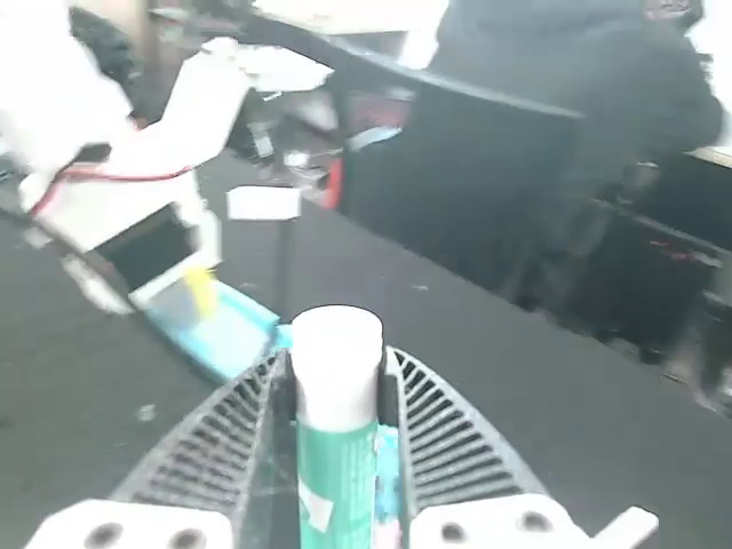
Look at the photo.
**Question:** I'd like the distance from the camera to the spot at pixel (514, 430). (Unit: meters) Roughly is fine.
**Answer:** 0.40 m

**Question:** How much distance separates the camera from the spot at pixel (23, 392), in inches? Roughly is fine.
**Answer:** 14 in

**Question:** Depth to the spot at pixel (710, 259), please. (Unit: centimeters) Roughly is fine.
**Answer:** 125 cm

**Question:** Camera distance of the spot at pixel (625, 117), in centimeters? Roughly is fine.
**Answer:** 72 cm

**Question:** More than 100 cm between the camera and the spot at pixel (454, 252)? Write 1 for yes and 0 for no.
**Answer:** 0

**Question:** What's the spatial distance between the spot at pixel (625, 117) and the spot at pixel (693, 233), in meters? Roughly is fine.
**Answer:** 0.71 m

